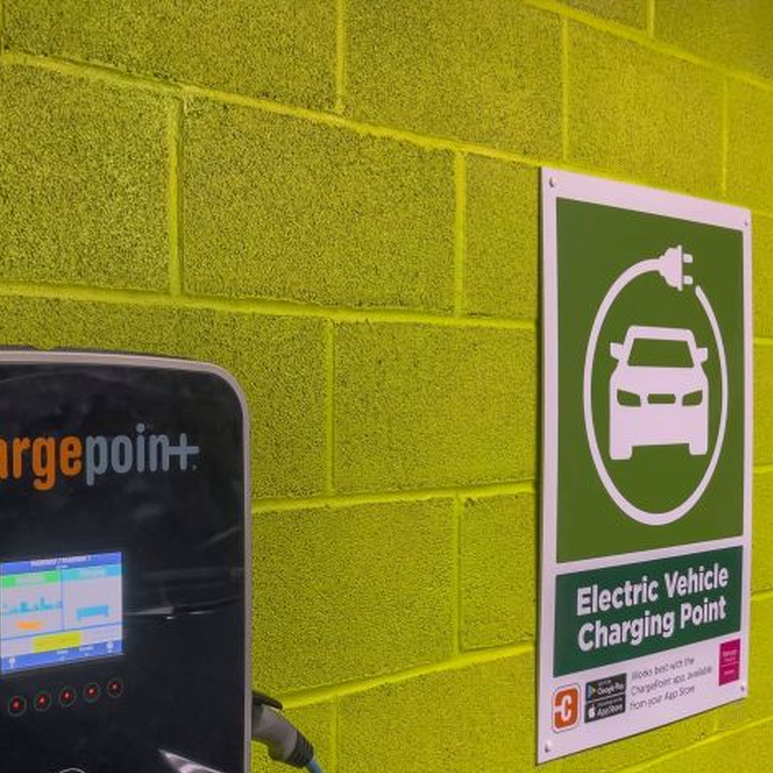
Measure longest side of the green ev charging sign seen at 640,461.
roughly 2.4 ft

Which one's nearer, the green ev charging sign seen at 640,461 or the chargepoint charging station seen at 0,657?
the chargepoint charging station

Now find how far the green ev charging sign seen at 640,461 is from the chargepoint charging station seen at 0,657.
roughly 4.0 ft

